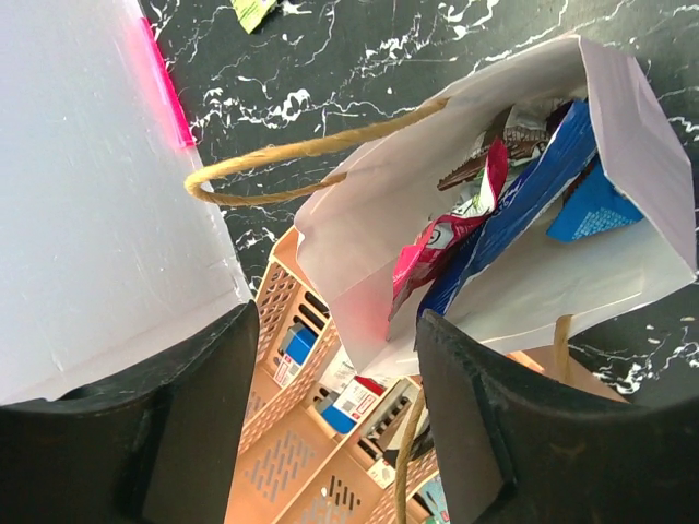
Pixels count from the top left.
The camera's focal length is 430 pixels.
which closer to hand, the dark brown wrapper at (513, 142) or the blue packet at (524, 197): blue packet
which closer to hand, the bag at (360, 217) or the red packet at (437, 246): red packet
